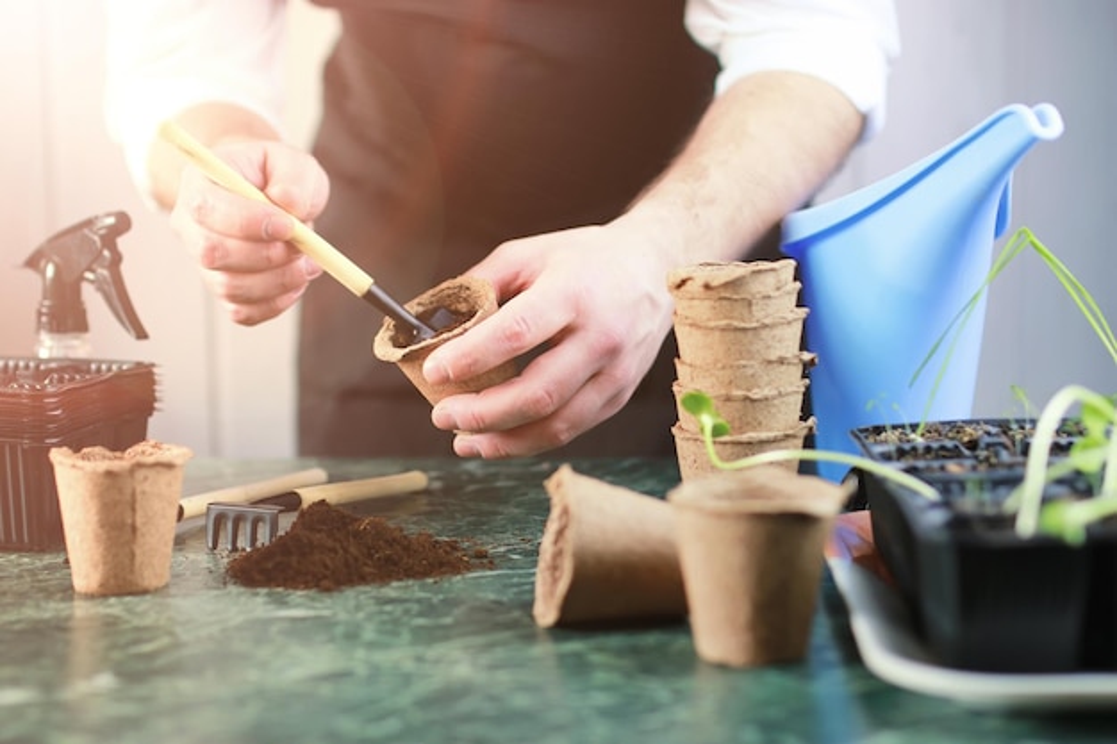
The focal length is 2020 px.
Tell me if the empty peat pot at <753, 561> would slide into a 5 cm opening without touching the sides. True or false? False.
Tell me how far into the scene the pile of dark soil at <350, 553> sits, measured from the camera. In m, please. 1.001 m.
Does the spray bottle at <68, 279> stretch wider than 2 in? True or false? True.
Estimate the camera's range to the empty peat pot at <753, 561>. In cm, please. 83.8 cm.
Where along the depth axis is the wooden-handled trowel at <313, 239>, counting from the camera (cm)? 109.8 cm.
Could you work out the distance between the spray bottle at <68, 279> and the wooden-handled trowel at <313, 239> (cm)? 18.2 cm.
